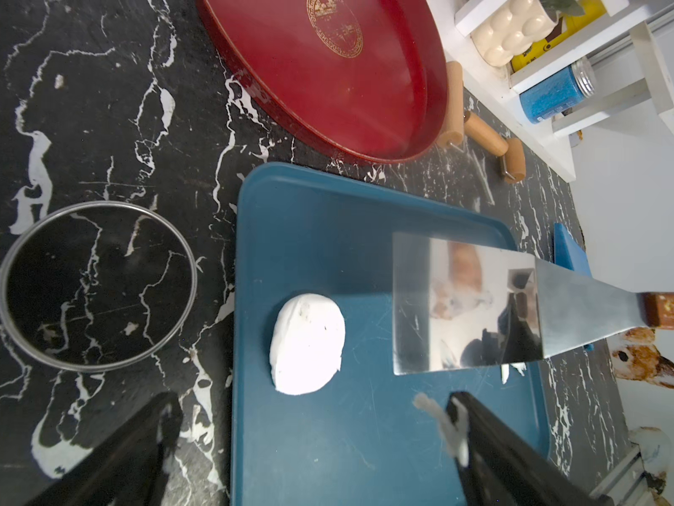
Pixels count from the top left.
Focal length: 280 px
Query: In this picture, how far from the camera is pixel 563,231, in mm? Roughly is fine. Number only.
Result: 509
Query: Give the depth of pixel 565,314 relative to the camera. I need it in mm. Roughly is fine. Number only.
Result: 210
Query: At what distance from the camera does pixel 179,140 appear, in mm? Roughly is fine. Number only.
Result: 175
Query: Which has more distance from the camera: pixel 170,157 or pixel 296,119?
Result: pixel 296,119
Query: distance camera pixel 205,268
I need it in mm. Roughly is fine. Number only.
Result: 173
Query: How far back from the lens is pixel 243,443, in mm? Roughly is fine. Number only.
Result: 164
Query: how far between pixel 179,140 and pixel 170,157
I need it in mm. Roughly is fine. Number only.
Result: 13
